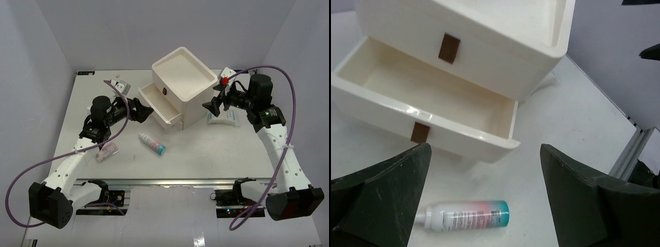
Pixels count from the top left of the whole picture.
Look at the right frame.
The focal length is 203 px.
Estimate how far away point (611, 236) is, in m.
0.06
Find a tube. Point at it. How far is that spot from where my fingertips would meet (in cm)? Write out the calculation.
Where the fingertips would meet: pixel (484, 148), depth ≈ 14.9 cm
Tube: pixel (463, 216), depth ≈ 31.8 cm
Ahead = object depth - fingertip depth = 31.8 - 14.9 = 16.9 cm
Right of the fingertips ≈ -3.9 cm
Down from the fingertips ≈ 12.7 cm
Straight-line distance = sqrt(ahead^2 + right^2 + down^2) = sqrt(16.9^2 + (-3.9)^2 + 12.7^2) = 21.5 cm
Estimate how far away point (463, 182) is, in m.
0.39
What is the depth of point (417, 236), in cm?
32.1
